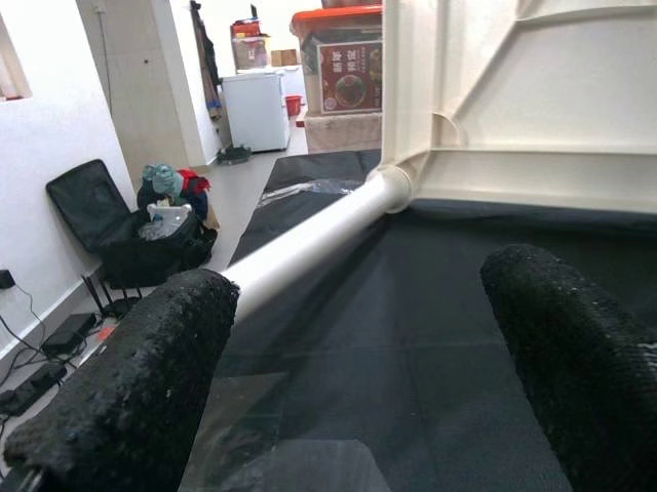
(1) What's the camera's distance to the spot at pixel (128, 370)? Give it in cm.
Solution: The distance between the lens and the spot at pixel (128, 370) is 6.2 centimeters.
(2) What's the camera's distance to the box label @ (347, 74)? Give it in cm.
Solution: The distance between the lens and the box label @ (347, 74) is 113.5 centimeters.
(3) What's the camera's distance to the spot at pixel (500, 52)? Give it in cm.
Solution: The distance between the lens and the spot at pixel (500, 52) is 38.5 centimeters.
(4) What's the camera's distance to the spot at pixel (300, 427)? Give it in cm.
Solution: The distance between the lens and the spot at pixel (300, 427) is 21.0 centimeters.
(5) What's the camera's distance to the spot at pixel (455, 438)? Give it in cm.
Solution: The distance between the lens and the spot at pixel (455, 438) is 19.6 centimeters.
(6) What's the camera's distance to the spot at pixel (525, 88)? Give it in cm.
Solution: The distance between the lens and the spot at pixel (525, 88) is 39.4 centimeters.
